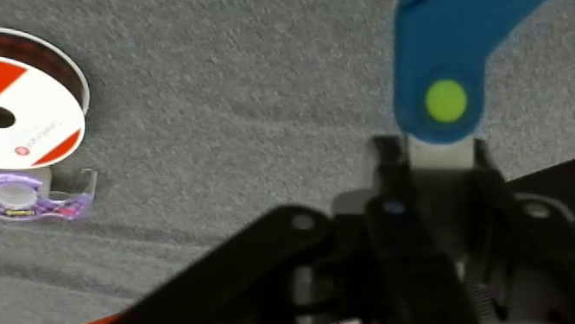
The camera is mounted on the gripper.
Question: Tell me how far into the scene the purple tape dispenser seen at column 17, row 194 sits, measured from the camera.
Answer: 46.0 centimeters

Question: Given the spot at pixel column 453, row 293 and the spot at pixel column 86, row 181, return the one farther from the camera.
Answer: the spot at pixel column 86, row 181

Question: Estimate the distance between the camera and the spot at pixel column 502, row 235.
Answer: 12.6 centimeters

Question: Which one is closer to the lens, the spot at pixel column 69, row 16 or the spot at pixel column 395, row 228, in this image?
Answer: the spot at pixel column 395, row 228

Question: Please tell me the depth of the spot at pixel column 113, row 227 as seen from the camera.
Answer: 53.4 centimeters

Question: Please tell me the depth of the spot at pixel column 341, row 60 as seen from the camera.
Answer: 40.5 centimeters

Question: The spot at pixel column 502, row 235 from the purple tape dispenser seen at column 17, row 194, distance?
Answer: 40.6 centimeters

